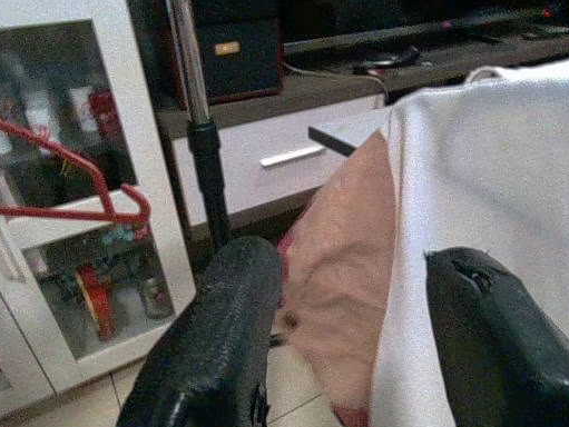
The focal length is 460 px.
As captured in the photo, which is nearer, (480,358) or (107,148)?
(480,358)

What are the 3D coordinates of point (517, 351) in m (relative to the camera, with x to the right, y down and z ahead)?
(0.033, 0.020, 0.061)

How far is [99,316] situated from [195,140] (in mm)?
634

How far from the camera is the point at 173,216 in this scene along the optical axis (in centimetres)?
95.0

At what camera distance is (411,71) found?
43.10 inches

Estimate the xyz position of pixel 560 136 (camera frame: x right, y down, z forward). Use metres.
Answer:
(0.116, -0.033, 0.183)

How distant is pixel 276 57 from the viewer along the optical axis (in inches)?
36.84

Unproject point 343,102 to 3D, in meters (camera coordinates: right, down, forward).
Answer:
(0.133, -0.248, 1.023)

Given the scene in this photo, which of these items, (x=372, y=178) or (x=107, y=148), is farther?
(x=107, y=148)

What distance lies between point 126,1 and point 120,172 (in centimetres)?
30.6

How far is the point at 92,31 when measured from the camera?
0.782 m

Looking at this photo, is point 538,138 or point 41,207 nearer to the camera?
point 538,138

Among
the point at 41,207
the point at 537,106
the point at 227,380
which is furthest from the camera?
the point at 41,207

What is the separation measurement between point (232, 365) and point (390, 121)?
0.201 meters

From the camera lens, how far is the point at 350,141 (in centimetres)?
51.3

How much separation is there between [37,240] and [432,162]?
82.9 centimetres

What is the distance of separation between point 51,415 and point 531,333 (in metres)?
1.121

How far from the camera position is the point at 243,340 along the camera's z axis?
66 mm

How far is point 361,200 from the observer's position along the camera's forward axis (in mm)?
273

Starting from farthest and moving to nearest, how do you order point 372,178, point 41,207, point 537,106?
point 41,207
point 372,178
point 537,106

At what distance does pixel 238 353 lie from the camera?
0.064 meters

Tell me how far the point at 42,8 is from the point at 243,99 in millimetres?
366

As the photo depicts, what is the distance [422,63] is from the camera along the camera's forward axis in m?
1.151
